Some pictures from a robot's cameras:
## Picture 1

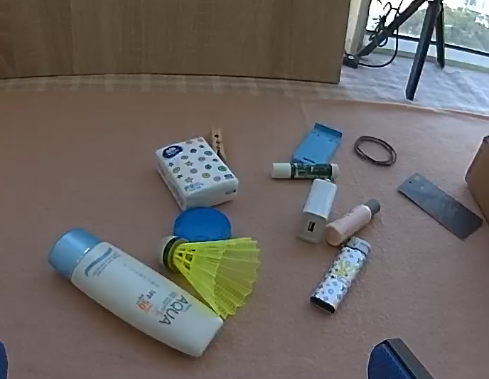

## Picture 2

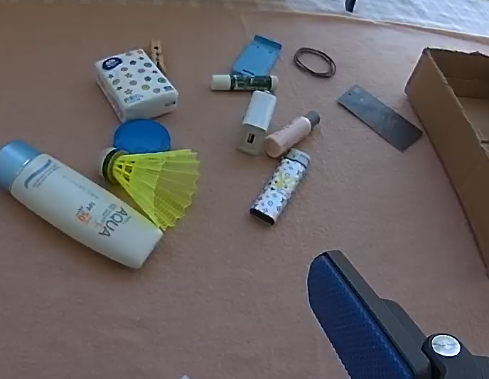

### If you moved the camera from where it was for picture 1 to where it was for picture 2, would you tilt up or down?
down

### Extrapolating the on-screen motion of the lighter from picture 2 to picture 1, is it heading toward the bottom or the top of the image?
the bottom

